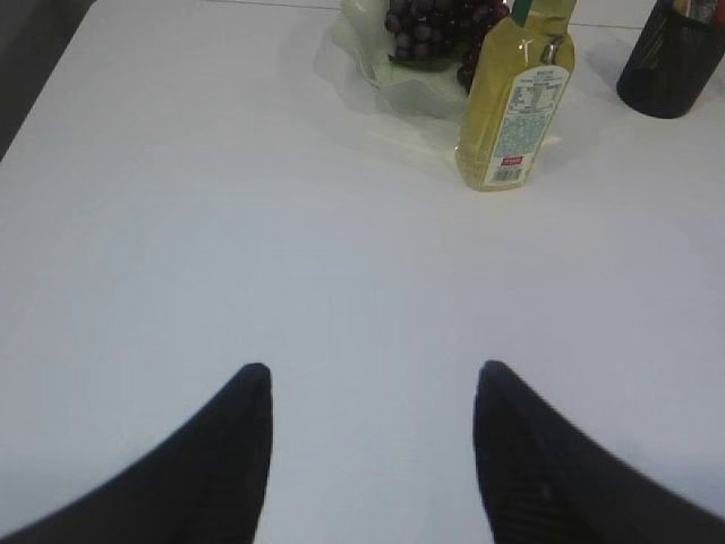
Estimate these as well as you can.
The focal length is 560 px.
Q1. Taking the spot at [325, 397] as the reference, how far behind it is the spot at [385, 280] in depth? (in cm)
A1. 6.1

Q2. Depth to the spot at [612, 400], please. (in cm)
A2. 38.3

Q3. Is distance camera to the spot at [222, 135] smaller than 30 centimetres? Write 1 for yes and 0 for no.
A3. 0

Q4. i need the depth for the spot at [171, 397]
(in cm)
A4. 36.3

Q5. Give the 3D distance separating the spot at [325, 397] and the spot at [171, 397]. (in cm)
A5. 9.9

Q6. Tell me the distance from the viewpoint to the spot at [203, 181]. (in cm)
A6. 48.1

